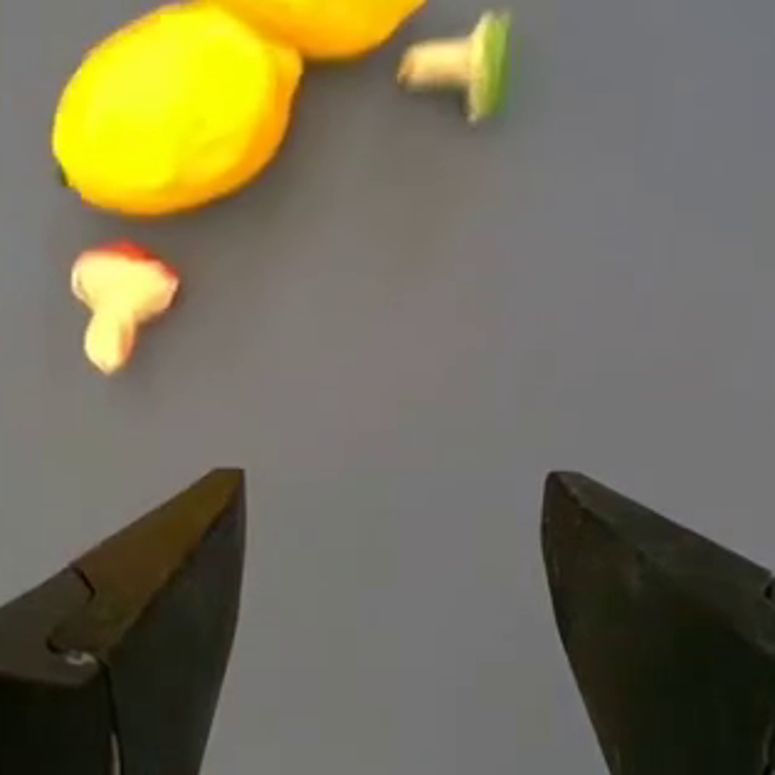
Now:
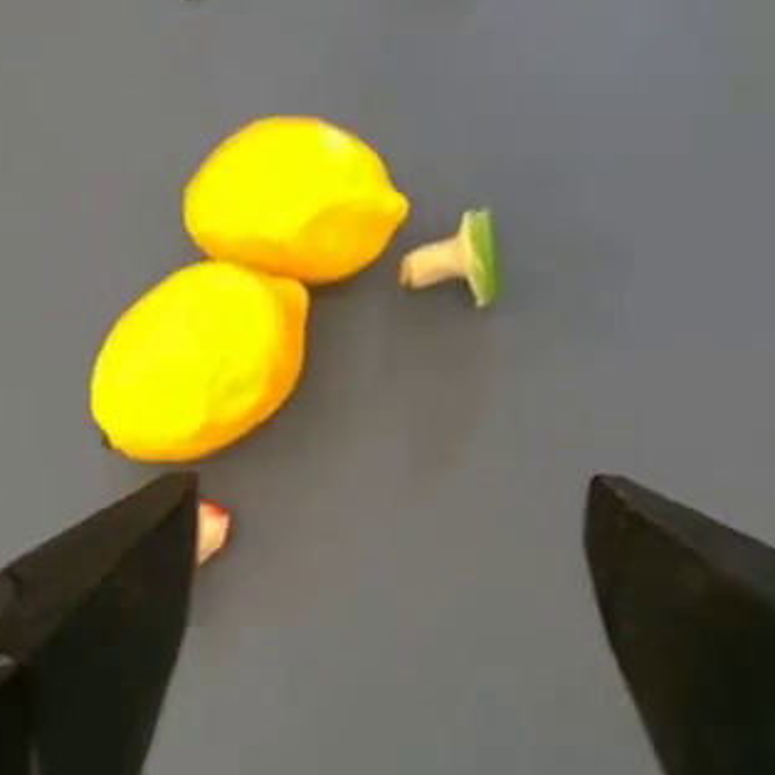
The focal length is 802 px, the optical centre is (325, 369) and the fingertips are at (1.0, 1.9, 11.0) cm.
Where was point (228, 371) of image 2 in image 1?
[204, 132]
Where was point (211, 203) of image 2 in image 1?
out of view
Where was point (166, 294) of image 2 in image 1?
[150, 35]
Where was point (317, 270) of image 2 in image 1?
[316, 41]
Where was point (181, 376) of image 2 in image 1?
[154, 127]
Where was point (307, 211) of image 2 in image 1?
out of view
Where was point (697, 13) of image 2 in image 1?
out of view
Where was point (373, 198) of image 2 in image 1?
out of view
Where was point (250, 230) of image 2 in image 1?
out of view
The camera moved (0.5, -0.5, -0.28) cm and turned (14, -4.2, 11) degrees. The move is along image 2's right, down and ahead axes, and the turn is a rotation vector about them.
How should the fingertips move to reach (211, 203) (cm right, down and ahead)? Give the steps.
Match in image 1: out of view, so can't triangulate
Estimated depth: about 24.6 cm
Right of the camera = (x - centre x) * depth / focal length = (211 - 325) * 24.6 / 802 = -3.5 cm
Down from the camera = (y - centre y) * depth / focal length = (203 - 369) * 24.6 / 802 = -5.1 cm
Offset = (right, down, depth) - fingertips = (-3.5, -5.1, 24.6) - (1.0, 1.9, 11.0) = (-4.5, -7.0, 13.6) cm
Would closing now pinch that exact spot? no
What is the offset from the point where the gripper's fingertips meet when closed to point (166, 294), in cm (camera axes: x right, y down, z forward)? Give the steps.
Match in image 1: (150, 35)
Lens distortion: small
With the camera's turn undone = (150, 35) rotated by (-14, 4.2, -11) degrees = (182, 280)
Shift in x = 182 - 166 = 16 px
Pixels from centre = 182 - 325 = -143 px
Depth = (focal length * move right - pixels from centre * move ahead) / shift = (802 * 0.5 - (-143) * (-0.28)) / 16 = (401 - 40.04) / 16 = 360.96 / 16 = 22.6 cm
Right of the camera = (x - centre x) * depth / focal length = (166 - 325) * 22.6 / 802 = -4.5 cm
Down from the camera = (y - centre y) * depth / focal length = (294 - 369) * 22.6 / 802 = -2.1 cm
Offset = (right, down, depth) - fingertips = (-4.5, -2.1, 22.6) - (1.0, 1.9, 11.0) = (-5.5, -4.0, 11.6) cm
Would closing now pinch that exact spot? no
